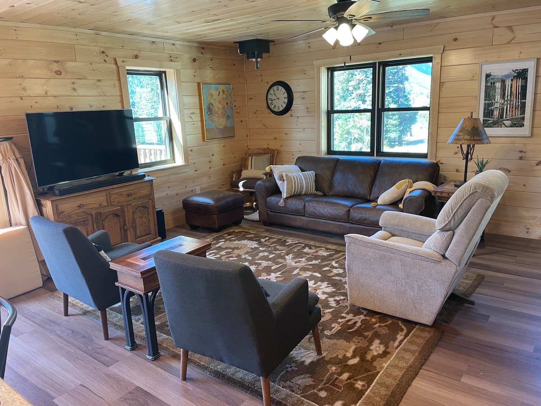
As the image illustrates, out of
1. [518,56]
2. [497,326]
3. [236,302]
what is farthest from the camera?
[518,56]

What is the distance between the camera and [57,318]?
10.6 ft

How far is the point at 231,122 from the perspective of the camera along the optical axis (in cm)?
630

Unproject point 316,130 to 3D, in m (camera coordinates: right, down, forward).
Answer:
(0.68, -1.07, 5.84)

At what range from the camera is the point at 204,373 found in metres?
2.48

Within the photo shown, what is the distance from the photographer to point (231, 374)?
244 cm

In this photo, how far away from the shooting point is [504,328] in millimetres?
2801

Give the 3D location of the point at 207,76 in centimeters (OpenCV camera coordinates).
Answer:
(-93, -187, 584)

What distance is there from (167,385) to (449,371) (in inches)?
66.8

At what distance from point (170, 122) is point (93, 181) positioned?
1560 mm

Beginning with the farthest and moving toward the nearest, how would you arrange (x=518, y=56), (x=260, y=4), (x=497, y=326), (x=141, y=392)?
(x=518, y=56) → (x=260, y=4) → (x=497, y=326) → (x=141, y=392)

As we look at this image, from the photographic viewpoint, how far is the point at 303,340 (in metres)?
2.76

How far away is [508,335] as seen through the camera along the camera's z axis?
2.72m

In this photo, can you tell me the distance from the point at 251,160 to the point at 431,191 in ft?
9.52

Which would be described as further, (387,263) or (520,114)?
(520,114)

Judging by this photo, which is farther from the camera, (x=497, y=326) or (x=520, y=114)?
(x=520, y=114)

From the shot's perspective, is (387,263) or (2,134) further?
(2,134)

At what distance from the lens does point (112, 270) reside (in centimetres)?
288

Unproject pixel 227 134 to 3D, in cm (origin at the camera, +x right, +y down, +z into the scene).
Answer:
(-67, -109, 626)

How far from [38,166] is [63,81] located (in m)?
1.02

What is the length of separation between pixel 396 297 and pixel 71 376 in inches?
87.8

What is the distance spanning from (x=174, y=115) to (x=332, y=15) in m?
2.91

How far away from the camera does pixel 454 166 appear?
4840 millimetres
